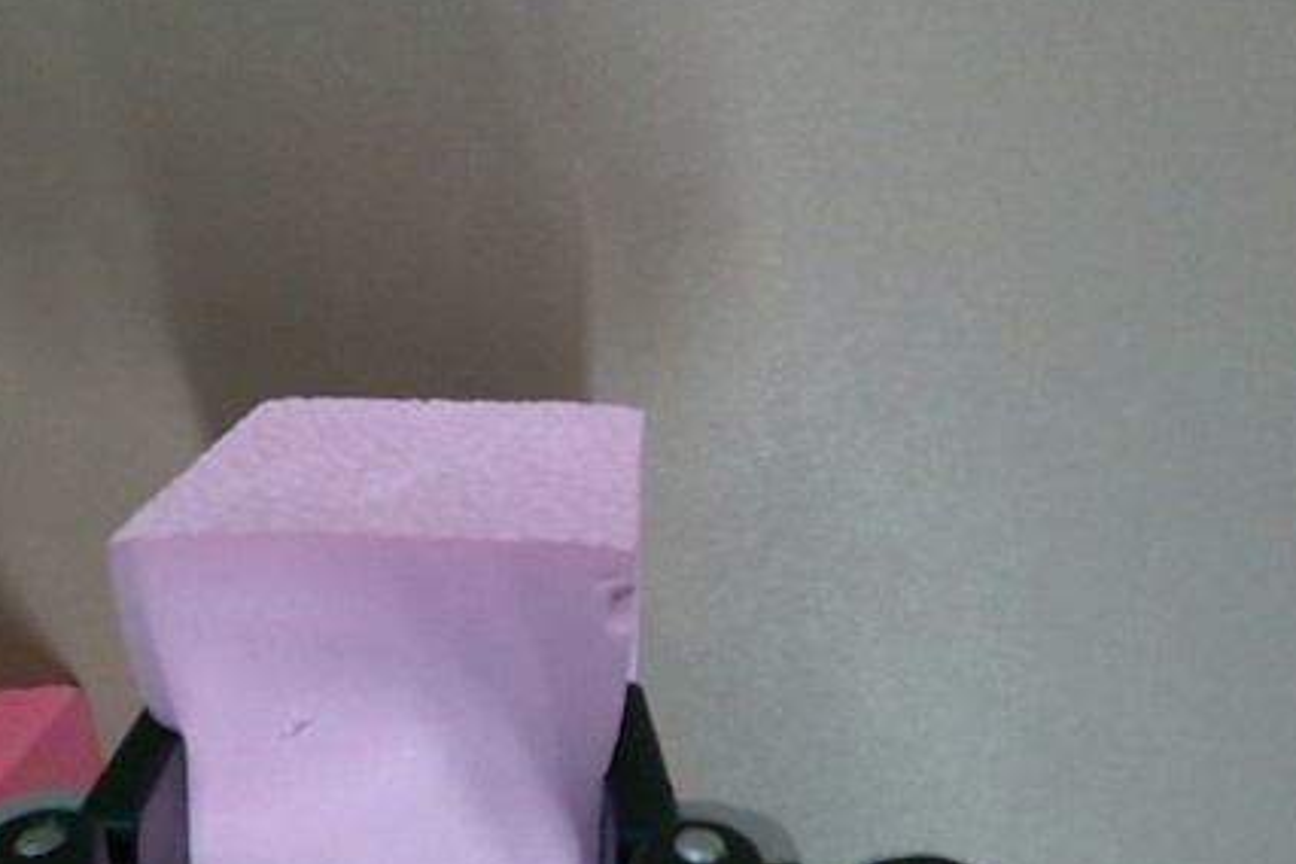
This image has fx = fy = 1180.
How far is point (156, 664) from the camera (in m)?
0.132
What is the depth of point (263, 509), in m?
0.133
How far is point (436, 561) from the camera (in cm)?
12.5
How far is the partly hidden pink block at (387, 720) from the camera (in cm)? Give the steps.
Actual size ≈ 5.2 cm
Opposite edges: (157, 713), (616, 727)
Size in the image = √((616 - 157)² + (727 - 713)²) = 459 px
Distance = focal length · actual size / size in the image = 1180 · 5.2 / 459 = 13.4 cm
